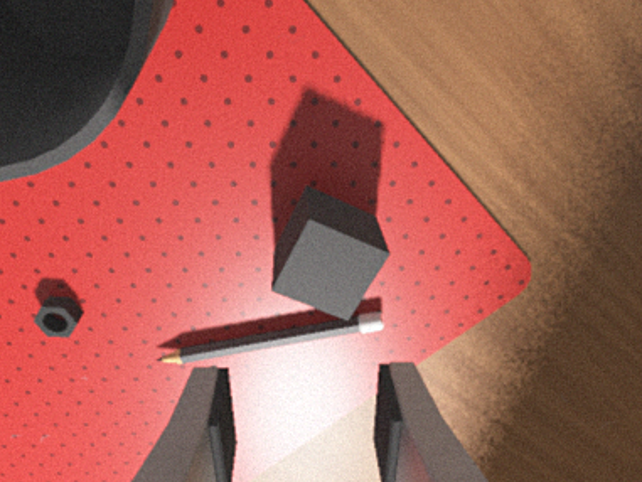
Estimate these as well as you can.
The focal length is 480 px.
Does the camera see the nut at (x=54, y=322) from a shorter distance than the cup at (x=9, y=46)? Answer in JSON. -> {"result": false}
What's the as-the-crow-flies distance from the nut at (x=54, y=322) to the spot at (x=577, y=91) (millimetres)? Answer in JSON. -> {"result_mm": 231}
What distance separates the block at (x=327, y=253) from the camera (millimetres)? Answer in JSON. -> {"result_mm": 165}
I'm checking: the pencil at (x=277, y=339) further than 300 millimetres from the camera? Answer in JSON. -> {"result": false}
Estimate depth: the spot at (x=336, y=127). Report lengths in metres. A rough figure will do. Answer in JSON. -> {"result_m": 0.18}
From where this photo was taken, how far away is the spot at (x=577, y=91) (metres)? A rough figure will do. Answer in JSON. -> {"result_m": 0.18}
